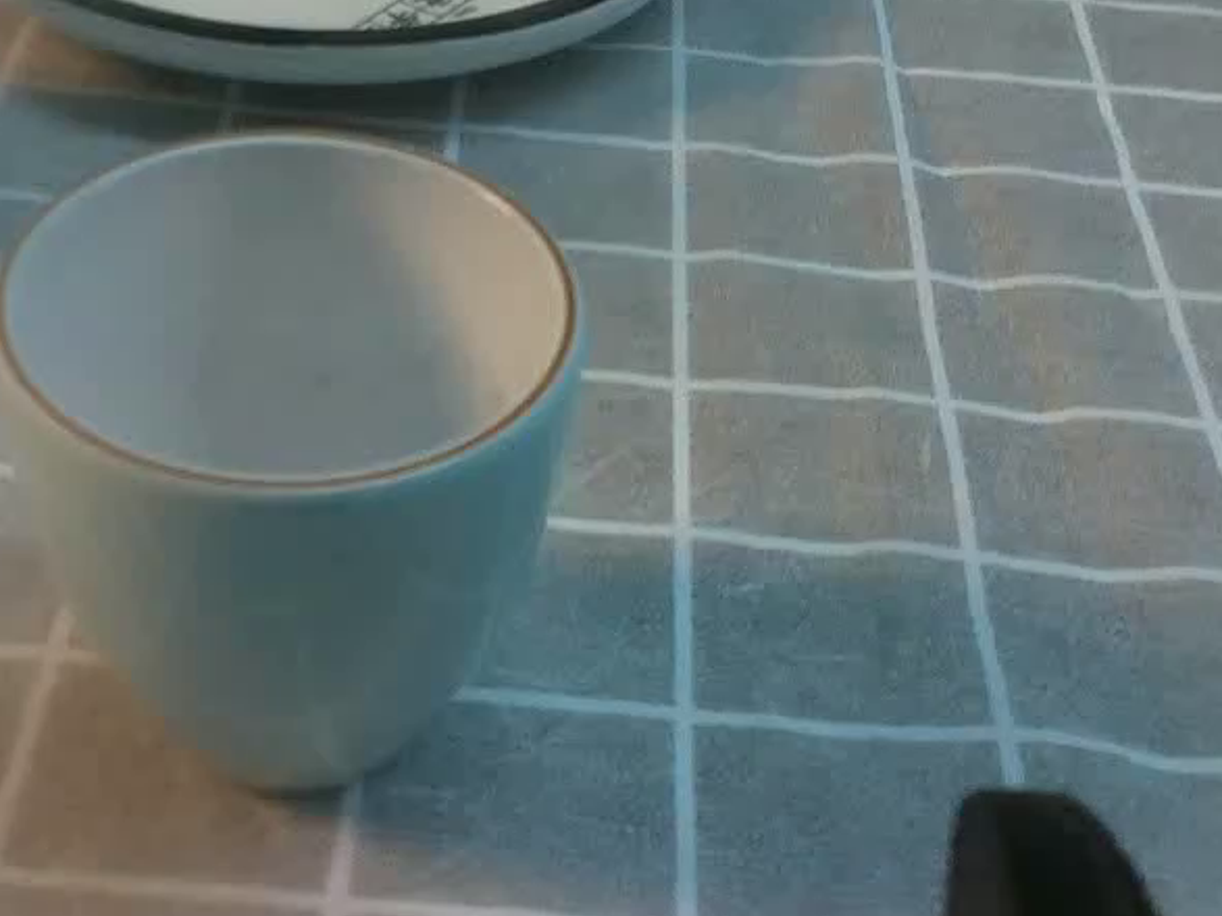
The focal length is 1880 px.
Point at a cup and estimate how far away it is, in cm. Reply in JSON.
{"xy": [290, 421], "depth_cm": 29.3}
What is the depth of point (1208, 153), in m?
0.420
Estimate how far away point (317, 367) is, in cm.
28.7
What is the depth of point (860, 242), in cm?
38.7
